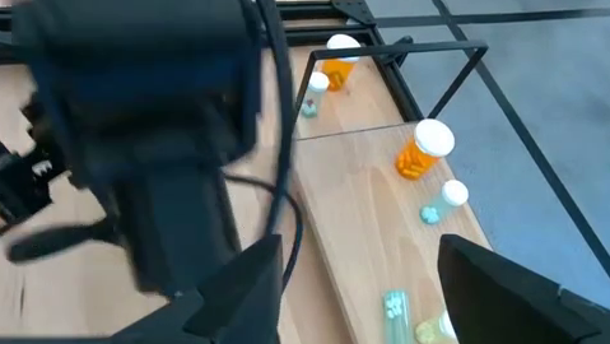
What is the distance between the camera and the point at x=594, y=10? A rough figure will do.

In this image, the depth of the point at x=594, y=10 is roughly 269 cm.

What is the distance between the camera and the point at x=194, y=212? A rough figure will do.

In this image, the depth of the point at x=194, y=212 is roughly 19 cm.

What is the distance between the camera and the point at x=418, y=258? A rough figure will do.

In this image, the depth of the point at x=418, y=258 is roughly 44 cm.

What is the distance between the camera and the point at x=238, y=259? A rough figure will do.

In this image, the depth of the point at x=238, y=259 is roughly 9 cm.

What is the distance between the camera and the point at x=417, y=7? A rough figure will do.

In this image, the depth of the point at x=417, y=7 is roughly 224 cm.

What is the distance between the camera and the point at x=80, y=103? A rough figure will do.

In this image, the depth of the point at x=80, y=103 is roughly 15 cm.

